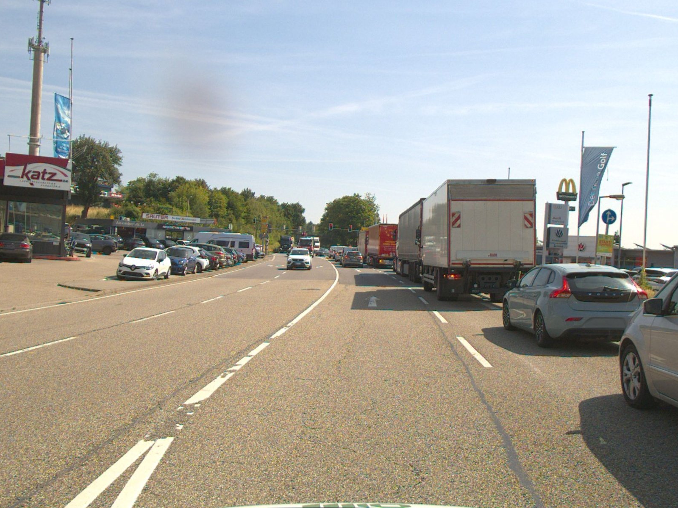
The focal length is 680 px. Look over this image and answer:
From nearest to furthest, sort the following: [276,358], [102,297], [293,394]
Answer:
[293,394]
[276,358]
[102,297]

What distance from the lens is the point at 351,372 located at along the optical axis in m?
8.92

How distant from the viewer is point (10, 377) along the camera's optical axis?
8152 mm

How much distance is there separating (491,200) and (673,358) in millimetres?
14413

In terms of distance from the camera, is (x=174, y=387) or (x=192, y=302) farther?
(x=192, y=302)

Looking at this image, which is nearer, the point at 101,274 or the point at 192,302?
the point at 192,302

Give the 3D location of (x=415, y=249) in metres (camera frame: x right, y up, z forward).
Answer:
(3.98, 0.24, 35.91)

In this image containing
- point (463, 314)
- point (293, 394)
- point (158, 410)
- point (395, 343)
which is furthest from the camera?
point (463, 314)

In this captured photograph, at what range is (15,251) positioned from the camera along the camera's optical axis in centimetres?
3351

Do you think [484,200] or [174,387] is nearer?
[174,387]

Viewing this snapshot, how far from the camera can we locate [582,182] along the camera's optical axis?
117ft

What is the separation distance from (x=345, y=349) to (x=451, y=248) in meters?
10.2

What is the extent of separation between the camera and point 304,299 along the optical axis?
22183mm

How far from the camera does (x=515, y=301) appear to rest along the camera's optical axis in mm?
13920

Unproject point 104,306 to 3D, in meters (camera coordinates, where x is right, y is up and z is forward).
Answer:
(-6.58, -1.41, 19.00)

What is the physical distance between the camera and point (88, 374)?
8.37 metres

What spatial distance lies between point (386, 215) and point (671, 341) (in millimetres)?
56690

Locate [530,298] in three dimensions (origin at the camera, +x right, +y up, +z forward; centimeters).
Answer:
(354, -79, 1279)

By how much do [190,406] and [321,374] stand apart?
236 centimetres

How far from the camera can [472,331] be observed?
14.0 meters

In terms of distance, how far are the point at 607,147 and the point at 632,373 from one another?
30.3 metres

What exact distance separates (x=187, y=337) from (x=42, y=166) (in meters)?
24.8

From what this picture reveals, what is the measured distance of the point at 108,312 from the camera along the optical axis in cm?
1746
